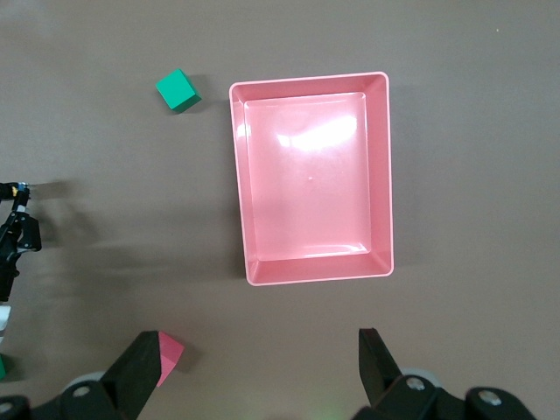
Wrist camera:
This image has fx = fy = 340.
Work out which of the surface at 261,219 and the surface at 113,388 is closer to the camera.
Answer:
The nearer to the camera, of the surface at 261,219 and the surface at 113,388, is the surface at 113,388.
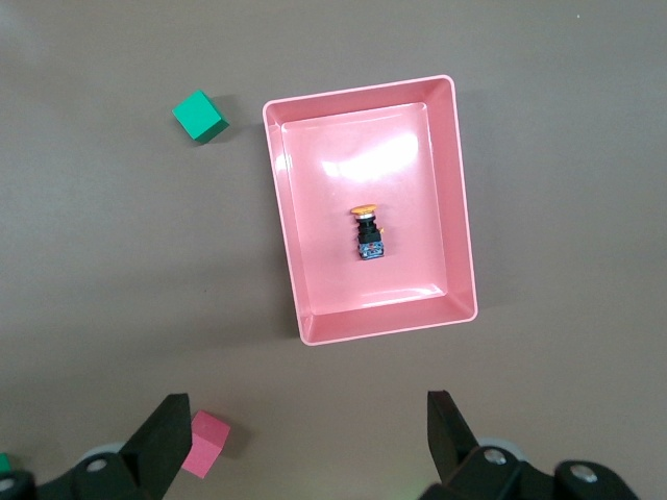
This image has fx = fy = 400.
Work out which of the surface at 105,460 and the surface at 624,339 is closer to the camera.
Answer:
The nearer to the camera, of the surface at 105,460 and the surface at 624,339, is the surface at 105,460.
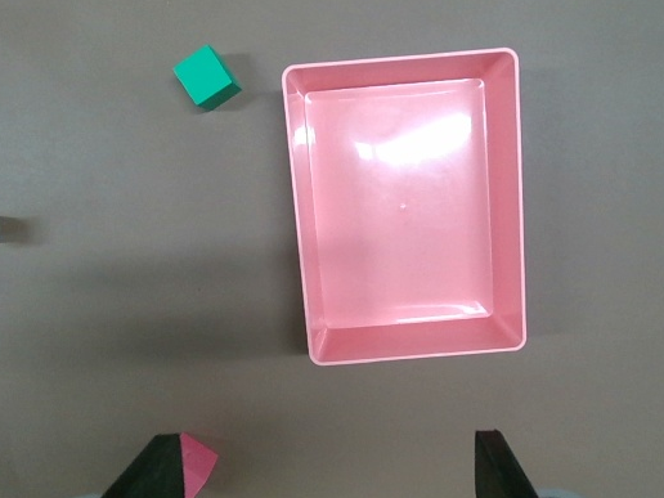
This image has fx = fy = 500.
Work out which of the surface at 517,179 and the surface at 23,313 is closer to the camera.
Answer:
The nearer to the camera, of the surface at 517,179 and the surface at 23,313, is the surface at 517,179.
